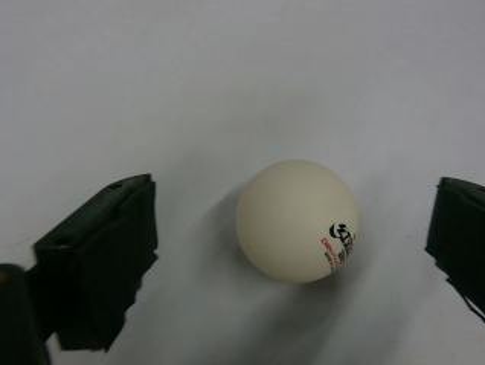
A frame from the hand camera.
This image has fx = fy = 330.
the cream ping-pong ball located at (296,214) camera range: 9cm
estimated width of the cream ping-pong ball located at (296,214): 4cm
